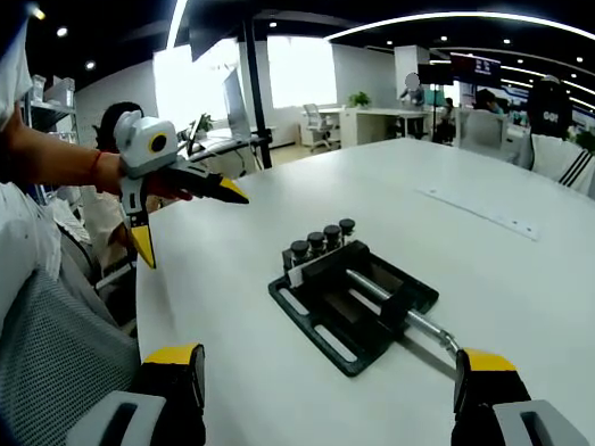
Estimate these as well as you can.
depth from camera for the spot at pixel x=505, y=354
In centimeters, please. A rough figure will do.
14 centimeters
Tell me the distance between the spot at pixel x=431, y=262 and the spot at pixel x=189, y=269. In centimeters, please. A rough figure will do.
35 centimeters
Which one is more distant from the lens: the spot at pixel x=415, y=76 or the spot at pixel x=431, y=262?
the spot at pixel x=415, y=76
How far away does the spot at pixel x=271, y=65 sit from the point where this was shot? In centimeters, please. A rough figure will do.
405 centimeters
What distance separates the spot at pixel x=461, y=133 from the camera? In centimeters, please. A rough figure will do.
158 centimeters
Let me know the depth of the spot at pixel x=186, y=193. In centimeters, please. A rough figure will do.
34 centimeters
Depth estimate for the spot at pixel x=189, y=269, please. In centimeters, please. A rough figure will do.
34 centimeters
